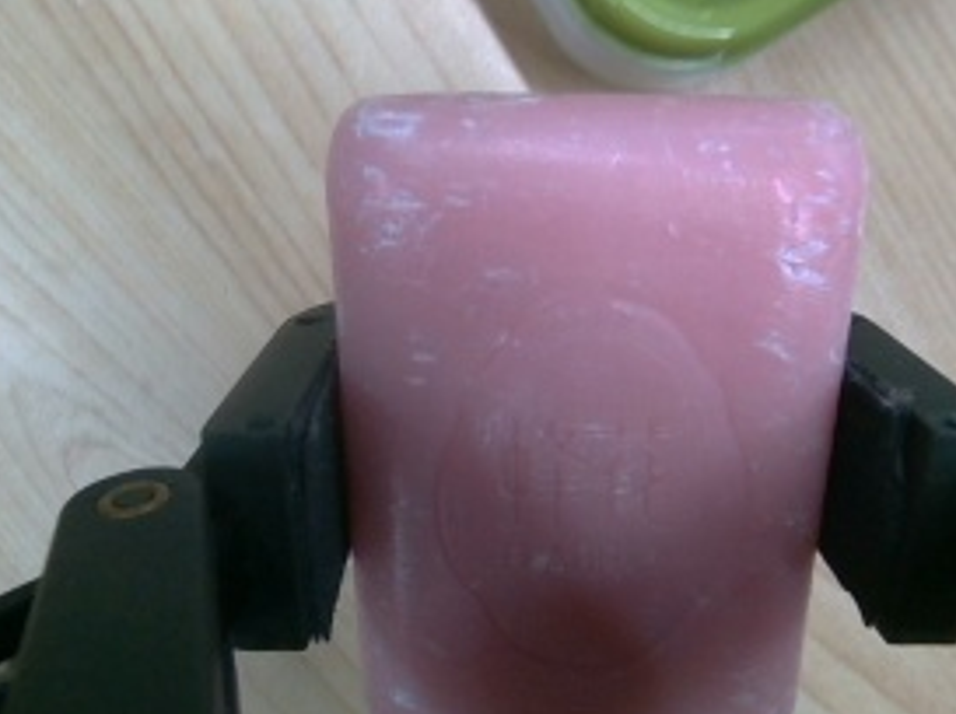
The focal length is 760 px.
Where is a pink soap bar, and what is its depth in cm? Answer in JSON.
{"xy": [597, 243], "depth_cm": 6.9}
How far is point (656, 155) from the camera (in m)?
0.07
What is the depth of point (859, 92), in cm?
15.0
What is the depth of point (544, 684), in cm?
8.2
